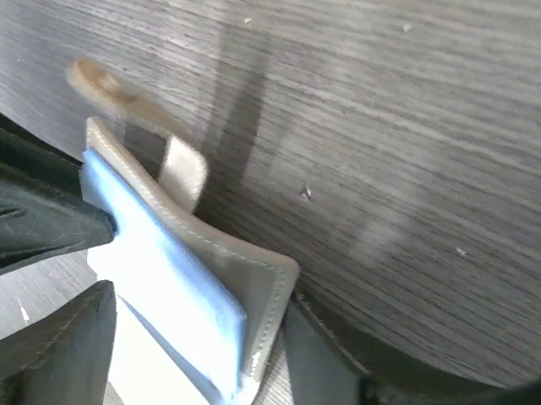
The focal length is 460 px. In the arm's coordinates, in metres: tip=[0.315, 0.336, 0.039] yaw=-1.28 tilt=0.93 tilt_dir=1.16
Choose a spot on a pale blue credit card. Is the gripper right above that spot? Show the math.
Pale blue credit card: pixel (175, 295)
Where the gripper would land: (208, 286)
Error right in the image ≈ -0.019 m
Error up in the image ≈ -0.010 m
Image right, in the arm's axes = (cos(yaw), sin(yaw)) = (cos(-1.28), sin(-1.28)) = (0.287, -0.958)
Image up, in the arm's axes = (-sin(yaw), cos(yaw)) = (0.958, 0.287)
Move = error right × image right + error up × image up = -0.019 × (0.287, -0.958) + (-0.010) × (0.958, 0.287) = (-0.015, 0.015) m
Goal = tip + move = (0.315, 0.336) + (-0.015, 0.015) = (0.300, 0.351) m
Distance to move = √((-0.015)² + 0.015²) = 0.021 m
Lined up (within 0.02 m)? 0.021 ≥ 0.02, so no
